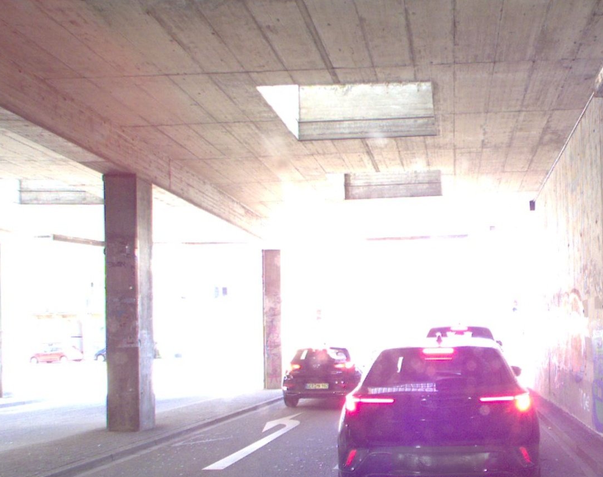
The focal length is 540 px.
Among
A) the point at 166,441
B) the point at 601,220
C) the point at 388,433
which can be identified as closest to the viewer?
the point at 388,433

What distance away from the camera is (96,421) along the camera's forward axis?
11.6 meters

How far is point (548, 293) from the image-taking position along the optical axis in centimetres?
1074

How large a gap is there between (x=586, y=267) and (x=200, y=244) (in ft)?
46.6

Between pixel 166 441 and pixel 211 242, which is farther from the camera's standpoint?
pixel 211 242

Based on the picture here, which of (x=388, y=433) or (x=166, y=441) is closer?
(x=388, y=433)

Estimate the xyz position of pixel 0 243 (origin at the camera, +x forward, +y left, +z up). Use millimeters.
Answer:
(19020, 8214, -404)

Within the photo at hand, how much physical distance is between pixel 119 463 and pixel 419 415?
4.68 metres

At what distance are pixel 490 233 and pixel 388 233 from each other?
3202mm

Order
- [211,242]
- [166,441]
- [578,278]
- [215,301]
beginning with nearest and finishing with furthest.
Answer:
[578,278] → [166,441] → [211,242] → [215,301]

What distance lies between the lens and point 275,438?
835 centimetres

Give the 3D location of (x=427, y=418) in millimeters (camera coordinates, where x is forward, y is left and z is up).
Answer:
(4205, -1024, -1448)

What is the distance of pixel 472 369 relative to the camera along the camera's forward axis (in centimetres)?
430

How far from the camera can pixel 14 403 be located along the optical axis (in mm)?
17194

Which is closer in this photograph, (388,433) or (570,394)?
(388,433)

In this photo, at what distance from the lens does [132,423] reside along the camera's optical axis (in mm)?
9254

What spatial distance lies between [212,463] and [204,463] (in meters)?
0.11

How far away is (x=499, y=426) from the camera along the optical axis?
156 inches

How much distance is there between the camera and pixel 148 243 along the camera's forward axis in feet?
33.5

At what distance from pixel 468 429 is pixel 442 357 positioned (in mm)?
779

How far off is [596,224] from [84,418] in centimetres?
1061

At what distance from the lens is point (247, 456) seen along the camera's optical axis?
23.4 feet

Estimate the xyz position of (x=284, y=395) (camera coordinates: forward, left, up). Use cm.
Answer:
(1429, 36, -402)
